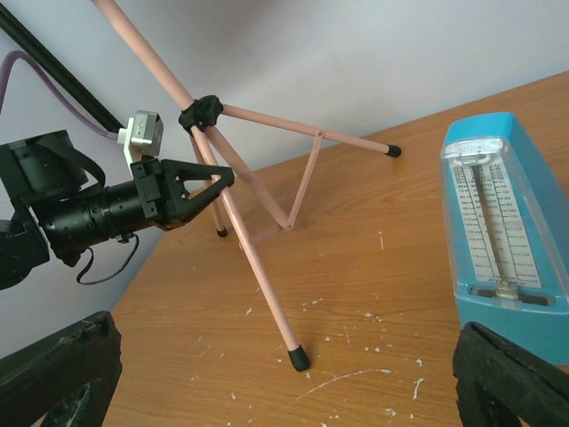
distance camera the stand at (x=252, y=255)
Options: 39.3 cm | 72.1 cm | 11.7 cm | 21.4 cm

39.3 cm

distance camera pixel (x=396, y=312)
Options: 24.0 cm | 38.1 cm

38.1 cm

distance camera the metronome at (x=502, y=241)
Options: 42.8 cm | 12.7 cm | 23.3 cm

23.3 cm

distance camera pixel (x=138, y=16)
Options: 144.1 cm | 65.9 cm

65.9 cm

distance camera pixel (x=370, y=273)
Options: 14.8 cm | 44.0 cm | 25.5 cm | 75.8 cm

44.0 cm

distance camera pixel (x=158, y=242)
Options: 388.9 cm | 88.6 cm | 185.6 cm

88.6 cm

